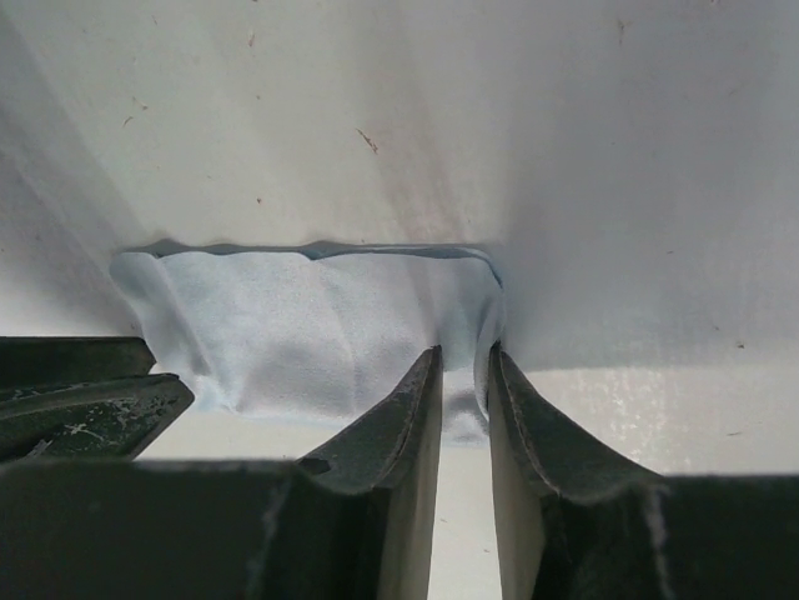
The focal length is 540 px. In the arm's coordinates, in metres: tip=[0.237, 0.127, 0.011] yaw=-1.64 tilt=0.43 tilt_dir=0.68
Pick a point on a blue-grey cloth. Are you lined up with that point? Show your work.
Blue-grey cloth: at (291, 334)
Going straight down, the gripper lands at: (465, 358)
Error right in the picture ≈ -0.056 m
Error up in the picture ≈ -0.005 m (measured parallel to the ground, though from here the point appears above the landing spot)
Picture right, in the arm's axes = (cos(yaw), sin(yaw)) = (cos(-1.64), sin(-1.64)) = (-0.069, -0.998)
Picture up, in the arm's axes = (-sin(yaw), cos(yaw)) = (0.998, -0.069)
Move = error right × picture right + error up × picture up = -0.056 × (-0.069, -0.998) + (-0.005) × (0.998, -0.069) = (-0.001, 0.056) m
Target = tip + move = (0.237, 0.127) + (-0.001, 0.056) = (0.236, 0.183) m
Length of the move = √((-0.001)² + 0.056²) = 0.056 m
Lined up (within 0.02 m)? 0.056 ≥ 0.02, so no
